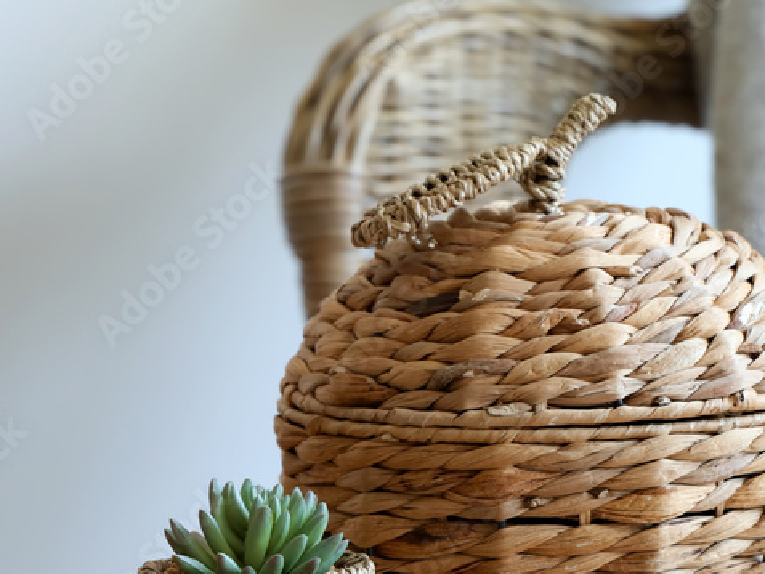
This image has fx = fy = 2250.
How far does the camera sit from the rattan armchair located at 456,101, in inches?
about 68.3 inches

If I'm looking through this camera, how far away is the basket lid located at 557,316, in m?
about 0.988 meters

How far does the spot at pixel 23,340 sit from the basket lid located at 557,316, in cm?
about 83.1 centimeters

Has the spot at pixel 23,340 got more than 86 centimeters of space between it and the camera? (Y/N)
Y

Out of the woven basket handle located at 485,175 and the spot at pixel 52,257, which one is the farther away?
the spot at pixel 52,257

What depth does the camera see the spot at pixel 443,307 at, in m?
about 1.018 meters

